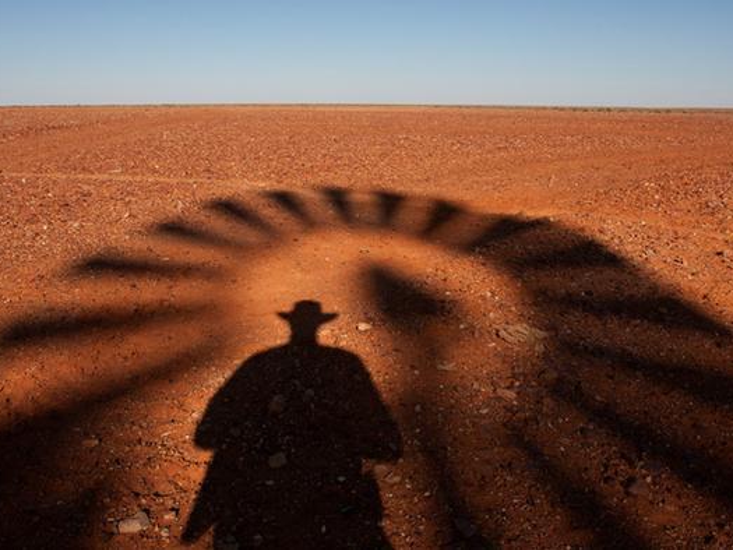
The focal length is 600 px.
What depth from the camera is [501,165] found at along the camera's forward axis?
48.5 ft

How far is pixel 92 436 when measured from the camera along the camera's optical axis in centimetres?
417

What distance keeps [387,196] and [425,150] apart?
23.5 ft

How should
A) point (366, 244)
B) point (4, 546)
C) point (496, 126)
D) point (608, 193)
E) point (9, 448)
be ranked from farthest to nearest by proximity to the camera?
point (496, 126), point (608, 193), point (366, 244), point (9, 448), point (4, 546)

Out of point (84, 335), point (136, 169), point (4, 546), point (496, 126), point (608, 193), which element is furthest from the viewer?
point (496, 126)

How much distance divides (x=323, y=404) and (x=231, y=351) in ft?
3.56

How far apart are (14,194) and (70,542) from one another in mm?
9510

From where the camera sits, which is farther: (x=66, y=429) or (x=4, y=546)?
(x=66, y=429)

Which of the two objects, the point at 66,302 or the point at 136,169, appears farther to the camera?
the point at 136,169

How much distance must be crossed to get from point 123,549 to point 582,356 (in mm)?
3570

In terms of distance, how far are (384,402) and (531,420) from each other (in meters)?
1.04

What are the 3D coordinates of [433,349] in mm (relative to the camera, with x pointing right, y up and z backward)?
(562, -626, -5062)

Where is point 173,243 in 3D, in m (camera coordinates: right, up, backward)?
(-2.40, 0.39, -7.50)

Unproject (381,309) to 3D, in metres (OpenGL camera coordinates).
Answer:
(0.15, -0.32, -5.72)

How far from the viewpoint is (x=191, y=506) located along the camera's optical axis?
3605mm

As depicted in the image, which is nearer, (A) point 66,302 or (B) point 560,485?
(B) point 560,485

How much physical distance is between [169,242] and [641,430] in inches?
226

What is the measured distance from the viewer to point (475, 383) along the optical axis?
462cm

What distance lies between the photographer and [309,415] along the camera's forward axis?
4360 millimetres

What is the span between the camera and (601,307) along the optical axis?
5.67m

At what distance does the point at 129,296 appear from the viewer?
5.98 meters

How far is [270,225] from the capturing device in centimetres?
859

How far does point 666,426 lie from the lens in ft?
13.3
